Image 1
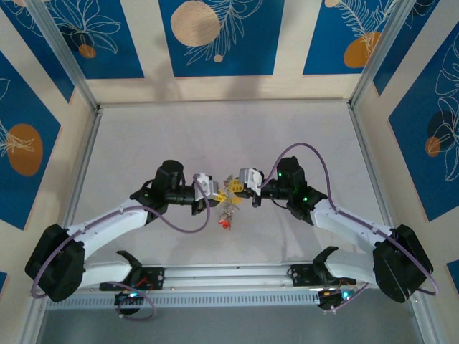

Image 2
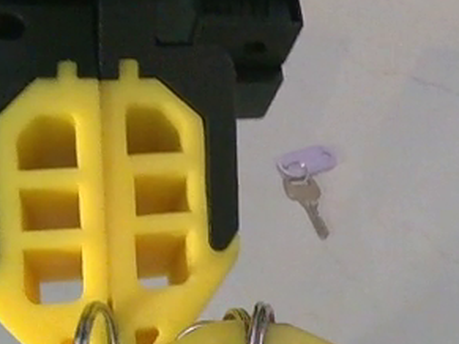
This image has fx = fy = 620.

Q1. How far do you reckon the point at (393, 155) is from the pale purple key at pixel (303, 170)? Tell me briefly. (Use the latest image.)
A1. ~0.081 meters

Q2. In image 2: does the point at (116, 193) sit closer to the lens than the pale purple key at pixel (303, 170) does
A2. Yep

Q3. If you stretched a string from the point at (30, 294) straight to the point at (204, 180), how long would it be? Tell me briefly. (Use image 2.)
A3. Roughly 0.037 meters in a straight line.

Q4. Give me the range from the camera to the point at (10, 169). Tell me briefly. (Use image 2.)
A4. The depth is 0.109 meters.

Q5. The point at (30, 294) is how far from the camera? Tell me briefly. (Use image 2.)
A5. It's 0.114 meters away.

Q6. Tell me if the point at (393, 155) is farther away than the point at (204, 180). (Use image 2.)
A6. Yep

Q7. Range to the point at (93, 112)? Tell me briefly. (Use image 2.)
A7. It's about 0.112 meters away.

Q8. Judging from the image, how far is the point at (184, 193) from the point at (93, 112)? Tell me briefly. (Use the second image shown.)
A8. Best guess: 0.022 meters.

